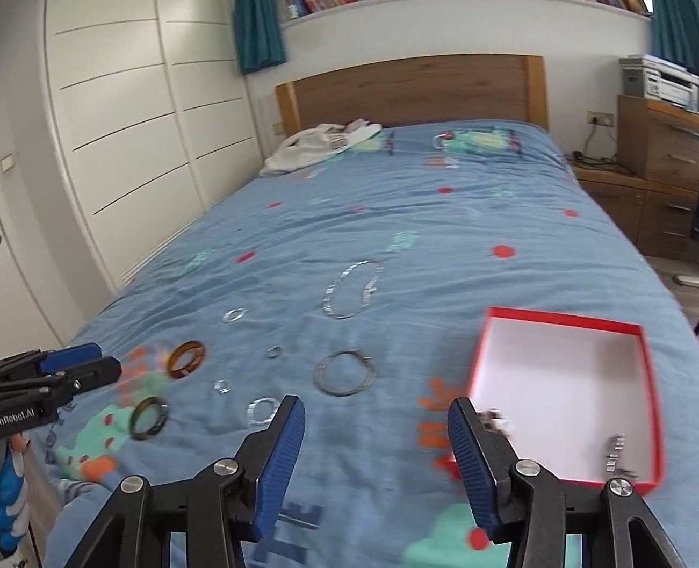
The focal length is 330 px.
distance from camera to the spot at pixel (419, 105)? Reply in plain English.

From the viewpoint of this photo, the spot at pixel (419, 105) is 1617 millimeters away.

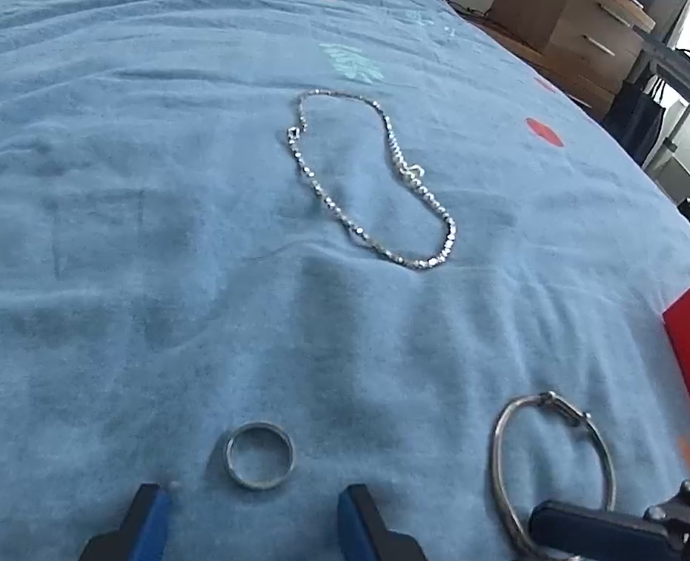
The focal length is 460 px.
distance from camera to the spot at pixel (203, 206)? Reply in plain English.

From the viewpoint of this photo, the spot at pixel (203, 206) is 174 millimeters away.

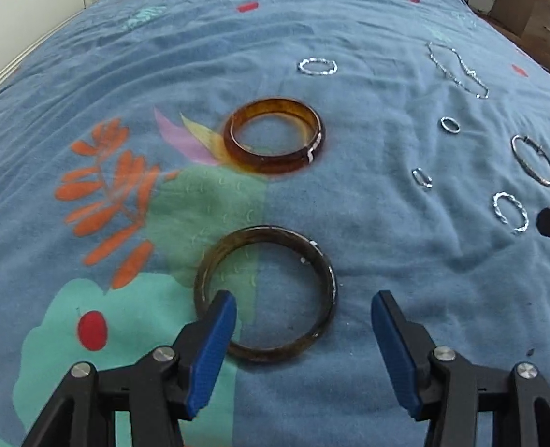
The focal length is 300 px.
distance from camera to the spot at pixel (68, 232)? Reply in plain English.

From the viewpoint of this photo, the spot at pixel (68, 232) is 167 millimeters away.

